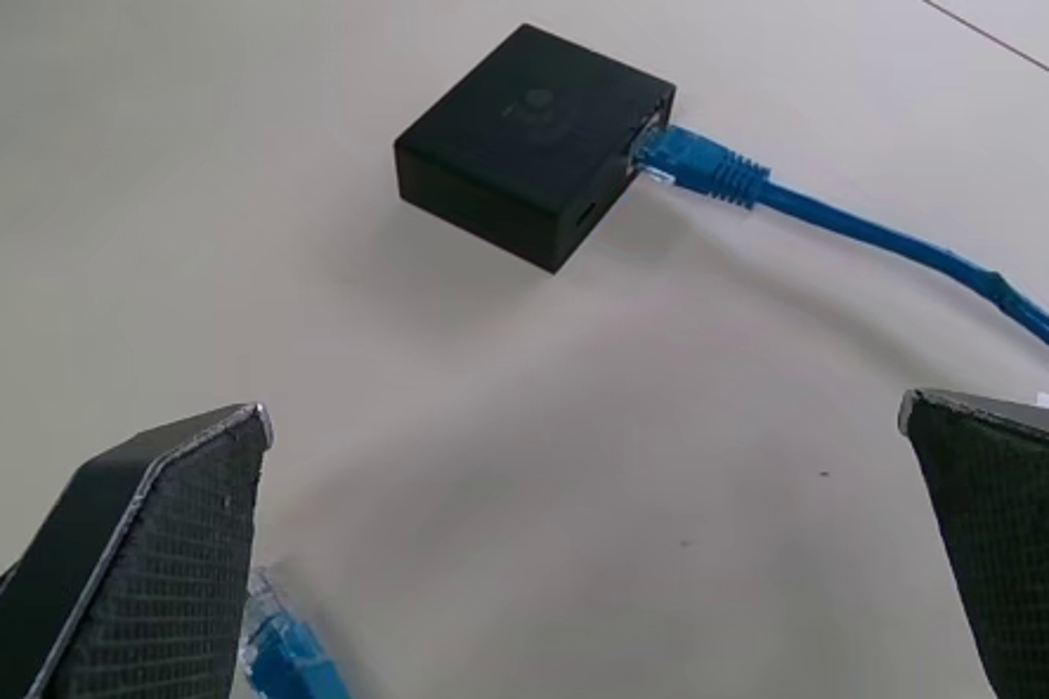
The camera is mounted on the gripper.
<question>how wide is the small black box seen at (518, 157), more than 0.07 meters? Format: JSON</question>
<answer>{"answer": false}</answer>
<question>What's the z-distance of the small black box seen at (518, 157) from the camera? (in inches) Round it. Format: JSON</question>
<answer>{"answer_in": 8}</answer>
